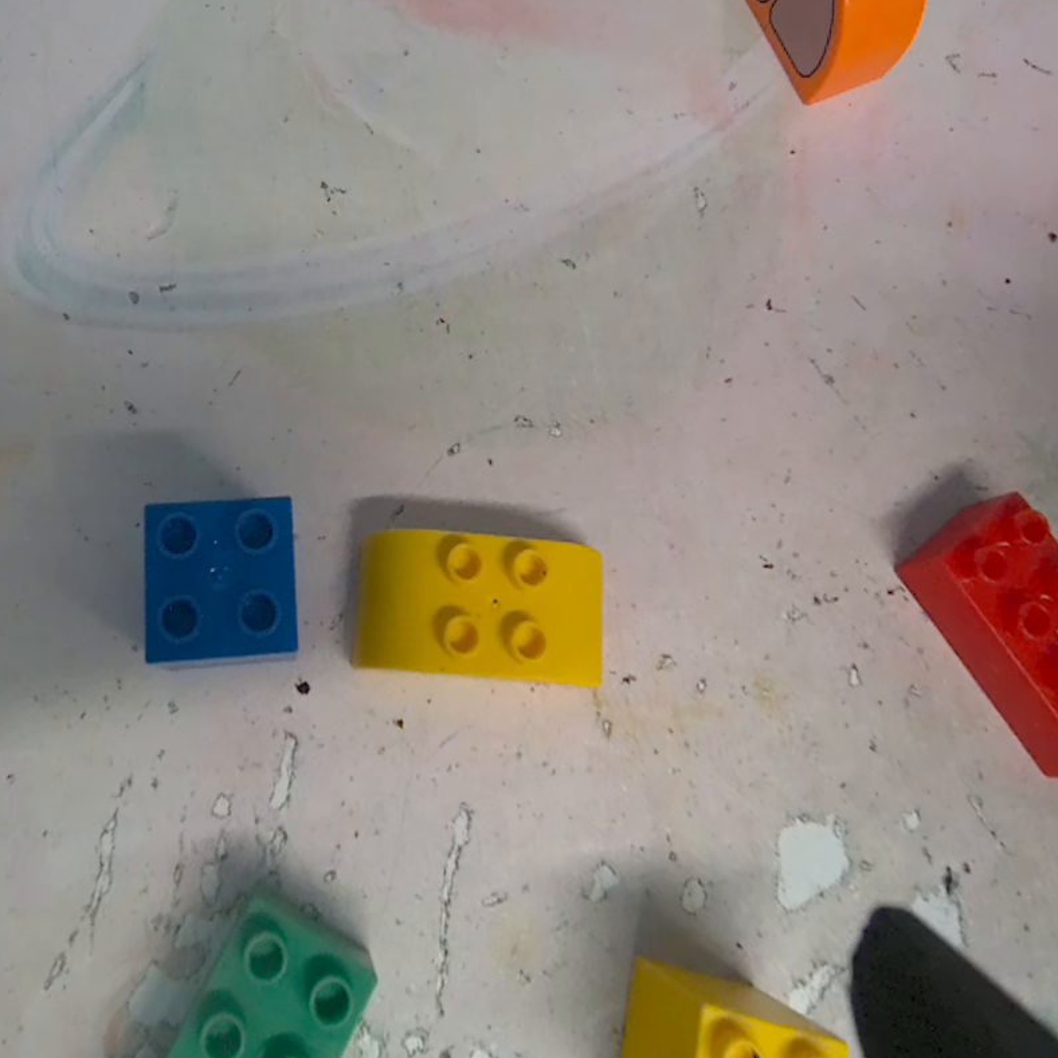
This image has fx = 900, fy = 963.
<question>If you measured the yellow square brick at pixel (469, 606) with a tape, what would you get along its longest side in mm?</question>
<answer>60 millimetres</answer>
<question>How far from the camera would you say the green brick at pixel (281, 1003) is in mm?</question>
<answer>190 millimetres</answer>
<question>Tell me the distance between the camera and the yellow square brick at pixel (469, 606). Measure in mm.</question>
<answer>217 millimetres</answer>
